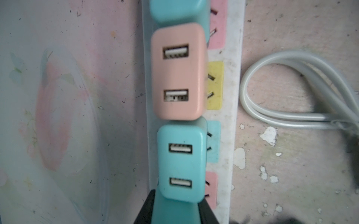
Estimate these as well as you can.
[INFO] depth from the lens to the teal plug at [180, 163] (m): 0.07
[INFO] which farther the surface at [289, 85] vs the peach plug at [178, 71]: surface at [289, 85]
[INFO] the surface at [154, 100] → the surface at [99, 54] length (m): 0.14
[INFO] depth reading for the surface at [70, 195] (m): 0.22
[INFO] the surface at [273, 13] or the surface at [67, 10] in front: surface at [273, 13]
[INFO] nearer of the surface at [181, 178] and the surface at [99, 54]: surface at [181, 178]
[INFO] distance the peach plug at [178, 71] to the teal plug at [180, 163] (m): 0.04
